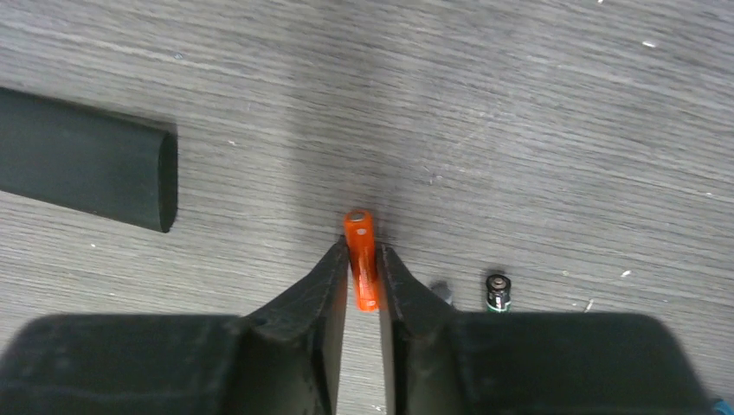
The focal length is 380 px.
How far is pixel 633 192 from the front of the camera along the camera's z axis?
5.44 inches

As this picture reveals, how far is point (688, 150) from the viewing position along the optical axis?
0.130 m

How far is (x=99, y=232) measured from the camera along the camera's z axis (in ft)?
0.488

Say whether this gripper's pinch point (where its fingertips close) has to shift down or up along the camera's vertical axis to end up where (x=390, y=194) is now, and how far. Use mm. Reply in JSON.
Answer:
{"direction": "up", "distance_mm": 22}

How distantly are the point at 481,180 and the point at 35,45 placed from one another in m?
0.152

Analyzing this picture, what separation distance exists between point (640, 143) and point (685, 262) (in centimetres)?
6.2

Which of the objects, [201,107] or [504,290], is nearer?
[201,107]

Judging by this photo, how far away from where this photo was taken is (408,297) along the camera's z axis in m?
0.088

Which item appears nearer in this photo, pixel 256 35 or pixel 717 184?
pixel 256 35

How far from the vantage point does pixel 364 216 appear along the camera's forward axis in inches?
5.45

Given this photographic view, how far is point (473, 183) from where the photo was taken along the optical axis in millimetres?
137

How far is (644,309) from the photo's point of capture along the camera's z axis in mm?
166

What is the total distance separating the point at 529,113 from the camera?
0.125 m

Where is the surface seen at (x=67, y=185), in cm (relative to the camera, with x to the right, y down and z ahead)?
(-10.7, -0.8, 13.1)

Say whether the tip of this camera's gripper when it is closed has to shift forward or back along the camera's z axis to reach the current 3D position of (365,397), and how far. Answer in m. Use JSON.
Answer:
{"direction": "forward", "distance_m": 0.048}

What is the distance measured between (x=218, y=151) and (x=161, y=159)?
0.018 metres

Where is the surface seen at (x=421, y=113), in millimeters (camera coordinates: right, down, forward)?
(17, -32, 125)

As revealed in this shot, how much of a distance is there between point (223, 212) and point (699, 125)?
0.564 feet

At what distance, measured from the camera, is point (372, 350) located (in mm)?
180

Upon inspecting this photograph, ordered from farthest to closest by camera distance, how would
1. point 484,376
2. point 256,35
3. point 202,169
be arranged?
1. point 202,169
2. point 256,35
3. point 484,376

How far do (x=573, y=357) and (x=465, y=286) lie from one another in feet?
0.434

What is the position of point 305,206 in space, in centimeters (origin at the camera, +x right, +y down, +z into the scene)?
(-2.4, -0.1, 14.2)

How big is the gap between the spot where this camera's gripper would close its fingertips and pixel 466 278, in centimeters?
4.7

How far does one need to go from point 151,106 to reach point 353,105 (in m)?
0.068

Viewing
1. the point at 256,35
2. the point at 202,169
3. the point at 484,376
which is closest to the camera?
the point at 484,376

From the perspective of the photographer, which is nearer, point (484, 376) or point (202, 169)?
point (484, 376)

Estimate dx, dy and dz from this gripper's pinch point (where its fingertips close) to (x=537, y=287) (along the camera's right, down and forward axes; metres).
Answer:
(0.075, 0.017, 0.011)
